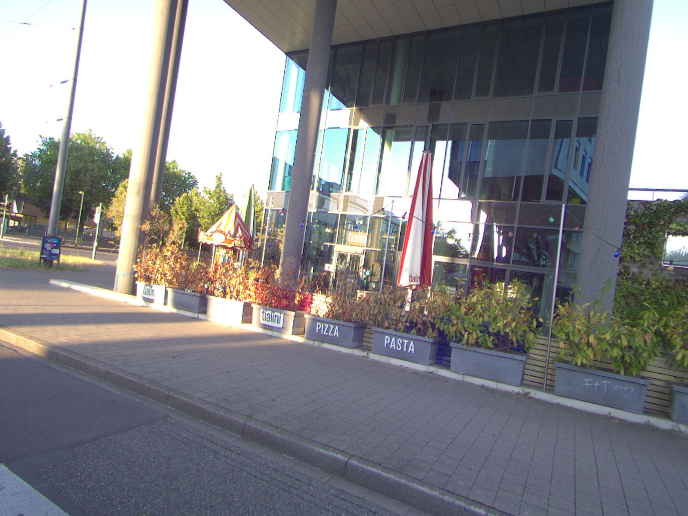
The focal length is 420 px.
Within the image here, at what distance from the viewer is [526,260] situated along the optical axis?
14.0 m

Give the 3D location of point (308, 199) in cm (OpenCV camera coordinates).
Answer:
(-102, -158, 1200)

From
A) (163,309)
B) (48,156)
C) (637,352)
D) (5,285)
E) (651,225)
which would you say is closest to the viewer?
(637,352)

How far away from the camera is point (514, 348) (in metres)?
6.35

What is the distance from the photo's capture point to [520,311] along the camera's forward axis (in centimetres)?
595

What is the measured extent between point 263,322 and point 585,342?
17.3 feet

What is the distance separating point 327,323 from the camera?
7.26 m

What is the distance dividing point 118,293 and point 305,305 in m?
5.56

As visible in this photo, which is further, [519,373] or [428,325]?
[428,325]

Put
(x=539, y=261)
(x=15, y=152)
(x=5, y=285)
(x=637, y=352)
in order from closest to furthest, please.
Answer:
(x=637, y=352) → (x=5, y=285) → (x=539, y=261) → (x=15, y=152)

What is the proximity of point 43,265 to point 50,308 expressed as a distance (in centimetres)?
1072

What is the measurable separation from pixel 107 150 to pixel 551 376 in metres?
77.2

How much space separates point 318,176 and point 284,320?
1130 cm

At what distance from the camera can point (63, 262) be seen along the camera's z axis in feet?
65.8

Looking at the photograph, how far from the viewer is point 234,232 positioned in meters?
11.6

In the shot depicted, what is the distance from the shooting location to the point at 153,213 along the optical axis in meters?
11.7

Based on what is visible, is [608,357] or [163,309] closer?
[608,357]

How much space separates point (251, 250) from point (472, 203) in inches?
313

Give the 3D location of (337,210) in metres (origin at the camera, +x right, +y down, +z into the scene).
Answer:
(-0.29, -1.87, 17.50)

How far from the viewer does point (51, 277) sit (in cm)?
1375

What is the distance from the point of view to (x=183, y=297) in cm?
899

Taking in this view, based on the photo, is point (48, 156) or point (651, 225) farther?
point (48, 156)

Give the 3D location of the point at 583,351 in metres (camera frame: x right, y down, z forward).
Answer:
(3.02, 1.14, 5.41)
